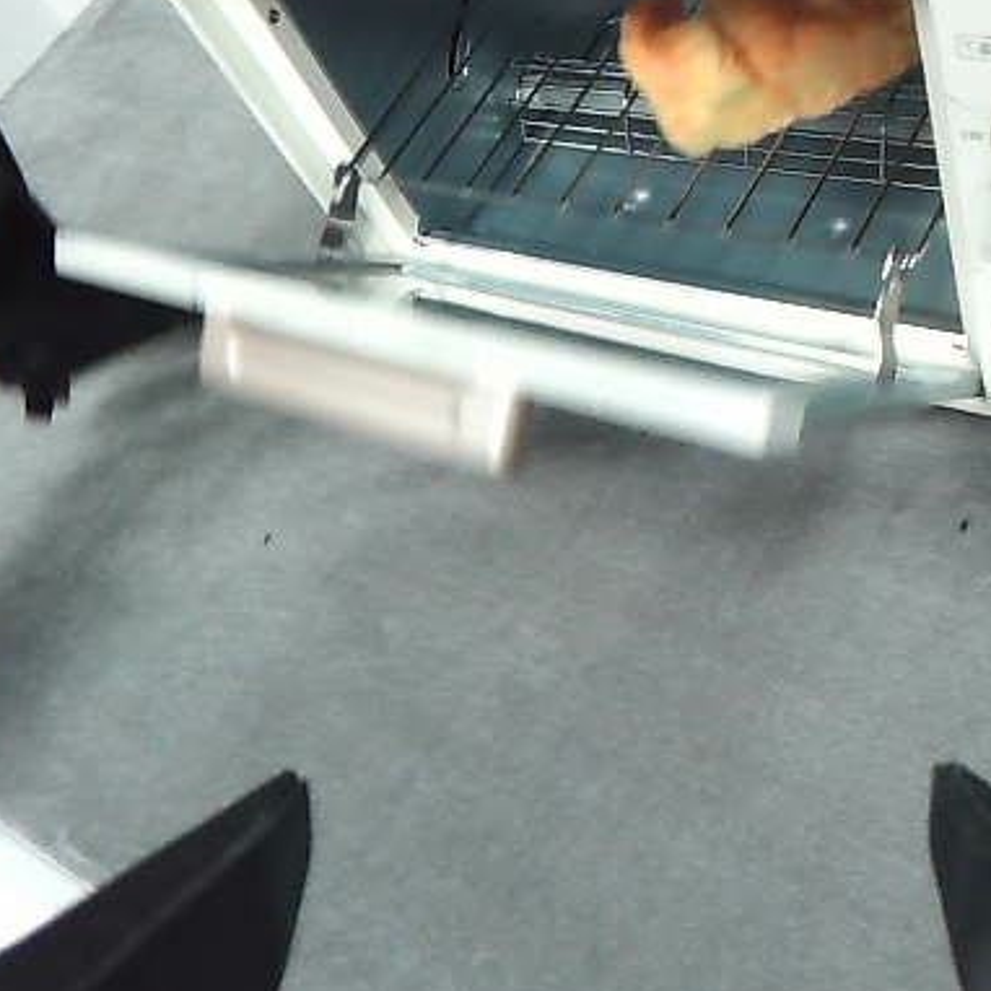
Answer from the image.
required gripper move to reach the golden-orange bread @ (766,60):
Right by 2in, up by 3in, forward by 11in
gap fingertips the oven @ (644,320):
15in
